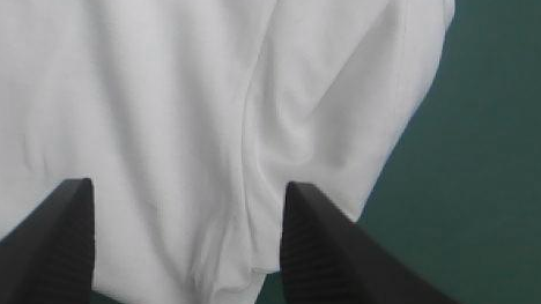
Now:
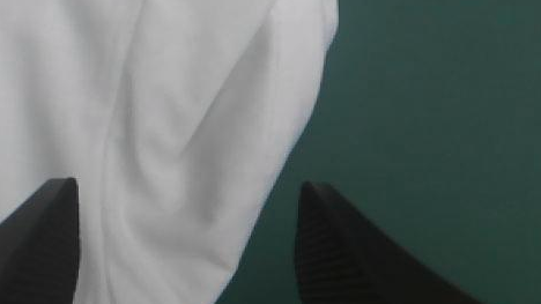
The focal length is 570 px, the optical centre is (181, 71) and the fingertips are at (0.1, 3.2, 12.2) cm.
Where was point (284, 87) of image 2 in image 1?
[408, 56]
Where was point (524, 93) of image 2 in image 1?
out of view
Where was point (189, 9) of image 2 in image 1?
out of view
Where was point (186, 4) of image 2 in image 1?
out of view
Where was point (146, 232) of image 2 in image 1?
[278, 176]
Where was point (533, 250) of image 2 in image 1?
out of view
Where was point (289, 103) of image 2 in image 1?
[414, 69]
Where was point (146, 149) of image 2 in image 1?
[281, 104]
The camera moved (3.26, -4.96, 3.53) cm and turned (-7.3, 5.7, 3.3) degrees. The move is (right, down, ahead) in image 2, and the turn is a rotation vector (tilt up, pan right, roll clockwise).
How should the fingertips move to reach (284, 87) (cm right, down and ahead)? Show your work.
In image 1: (408, 56)
Lens distortion: small
With the camera's turn undone = (408, 56) rotated by (7.3, -5.7, -3.3) degrees = (344, -27)
Disparity in y = -27 − 87 = -114 px
Pixels from centre = -27 − 71 = -98 px
Depth = (focal length × move down − pixels from centre × move ahead) / disparity = (570 × (-4.96) − (-98) × 3.53) / (-114) = (-2827.2 − (-345.94)) / (-114) = -2481.26 / (-114) = 21.8 cm
Right of the camera = (x − centre x) × depth / focal length = (284 − 181) × 21.8 / 570 = 3.9 cm
Down from the camera = (y − centre y) × depth / focal length = (87 − 71) × 21.8 / 570 = 0.6 cm
Offset = (right, down, depth) − fingertips = (3.9, 0.6, 21.8) − (0.1, 3.2, 12.2) = (3.8, -2.6, 9.6) cm
Between the fingers? no
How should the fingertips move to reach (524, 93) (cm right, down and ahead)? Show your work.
In image 1: out of view, so can't triangulate
Depth ≈ 22.1 cm
Right of the camera ≈ 13.1 cm
Down from the camera ≈ 0.8 cm
Offset = (right, down, depth) − fingertips = (13.1, 0.8, 22.1) − (0.1, 3.2, 12.2) = (13.0, -2.4, 9.9) cm
Between the fingers? no
